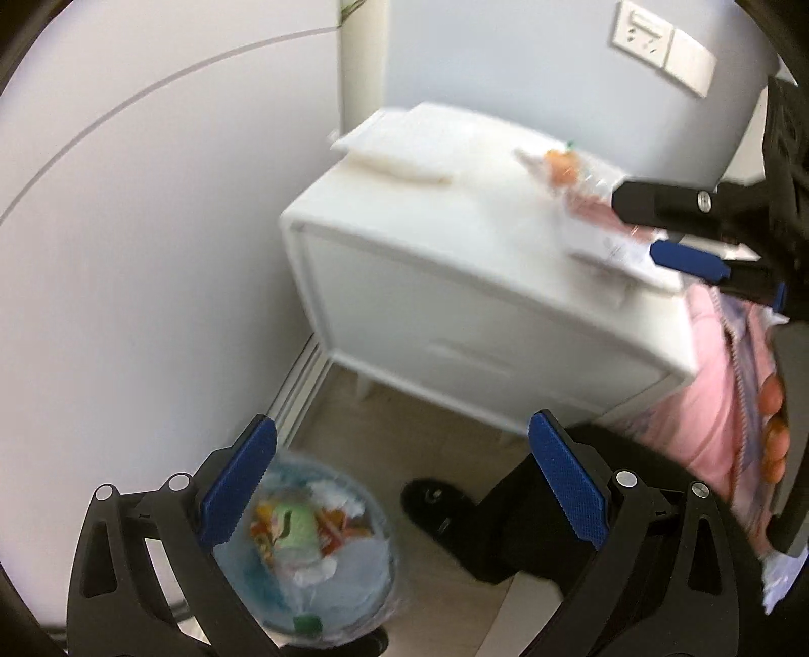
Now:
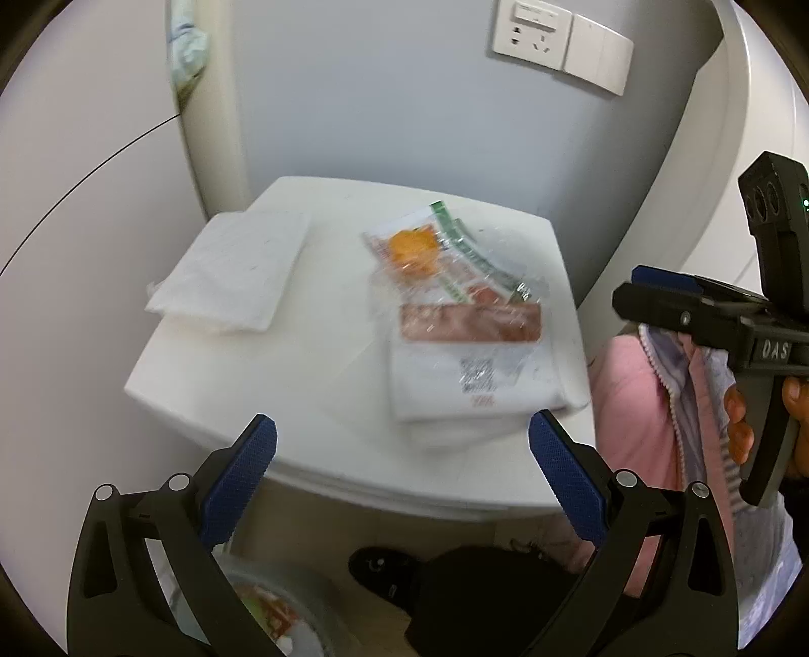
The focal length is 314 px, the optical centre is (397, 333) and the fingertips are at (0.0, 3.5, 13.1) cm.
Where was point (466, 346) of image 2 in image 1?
[608, 232]
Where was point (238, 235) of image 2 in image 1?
[415, 121]
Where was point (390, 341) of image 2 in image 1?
[557, 213]
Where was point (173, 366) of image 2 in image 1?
[353, 195]
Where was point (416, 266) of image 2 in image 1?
[572, 171]
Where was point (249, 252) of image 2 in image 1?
[428, 133]
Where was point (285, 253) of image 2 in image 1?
[461, 141]
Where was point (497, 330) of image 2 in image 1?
[627, 228]
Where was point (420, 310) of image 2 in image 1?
[578, 199]
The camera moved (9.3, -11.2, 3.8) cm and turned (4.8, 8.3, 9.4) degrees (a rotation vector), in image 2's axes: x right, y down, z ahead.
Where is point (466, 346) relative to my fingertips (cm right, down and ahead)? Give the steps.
In image 1: (608, 232)
Lens distortion: too large to triangulate
Depth ≈ 22.6 cm
Right of the camera = (x − centre x) × depth ÷ focal length = (466 − 397) × 22.6 ÷ 314 = 5.0 cm
Down from the camera = (y − centre y) × depth ÷ focal length = (346 − 333) × 22.6 ÷ 314 = 0.9 cm
Offset = (right, down, depth) − fingertips = (5.0, 0.9, 22.6) − (0.0, 3.5, 13.1) = (5.0, -2.6, 9.5) cm
If I closed now, would that point be between the fingertips? no
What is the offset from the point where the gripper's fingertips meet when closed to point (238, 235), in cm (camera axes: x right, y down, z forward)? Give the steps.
In image 1: (415, 121)
Lens distortion: too large to triangulate
Depth ≈ 27.5 cm
Right of the camera ≈ -15.9 cm
Down from the camera ≈ -9.8 cm
Offset = (right, down, depth) − fingertips = (-15.9, -9.8, 27.5) − (0.0, 3.5, 13.1) = (-15.9, -13.3, 14.4) cm
If I closed now, would that point be between the fingertips? no
